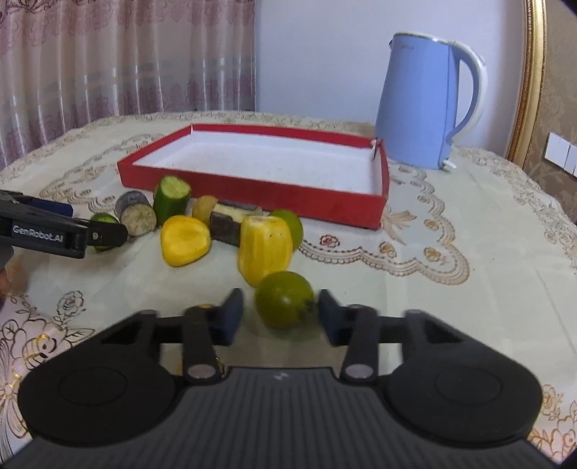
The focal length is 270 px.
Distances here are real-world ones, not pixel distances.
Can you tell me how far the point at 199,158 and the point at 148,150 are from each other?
0.263ft

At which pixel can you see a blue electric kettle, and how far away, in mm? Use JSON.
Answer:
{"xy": [422, 101], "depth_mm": 358}

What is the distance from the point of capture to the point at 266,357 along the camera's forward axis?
0.142 m

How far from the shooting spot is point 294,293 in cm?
14.1

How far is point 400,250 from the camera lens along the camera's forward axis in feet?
0.746

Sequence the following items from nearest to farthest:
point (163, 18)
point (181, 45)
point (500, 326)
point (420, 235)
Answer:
1. point (500, 326)
2. point (420, 235)
3. point (163, 18)
4. point (181, 45)

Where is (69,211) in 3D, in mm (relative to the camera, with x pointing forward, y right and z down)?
(219, -224, -19)

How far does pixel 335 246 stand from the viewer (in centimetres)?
23.0

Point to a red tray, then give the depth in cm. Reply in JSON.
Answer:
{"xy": [252, 184], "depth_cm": 24.8}

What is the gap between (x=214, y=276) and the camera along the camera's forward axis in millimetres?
195

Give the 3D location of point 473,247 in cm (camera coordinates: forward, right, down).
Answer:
(23.3, 20.3, 1.8)

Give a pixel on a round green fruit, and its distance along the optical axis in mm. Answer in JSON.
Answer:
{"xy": [285, 303], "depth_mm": 140}

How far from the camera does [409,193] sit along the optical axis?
1.057 feet

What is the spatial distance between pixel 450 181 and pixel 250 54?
4.163ft

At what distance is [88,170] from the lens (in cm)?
36.0

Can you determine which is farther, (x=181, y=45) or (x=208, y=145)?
(x=181, y=45)

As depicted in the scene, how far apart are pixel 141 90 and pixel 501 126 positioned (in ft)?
4.706

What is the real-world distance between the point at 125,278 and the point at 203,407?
0.175 meters

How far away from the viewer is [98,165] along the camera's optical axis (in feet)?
1.234

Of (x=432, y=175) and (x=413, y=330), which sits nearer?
(x=413, y=330)
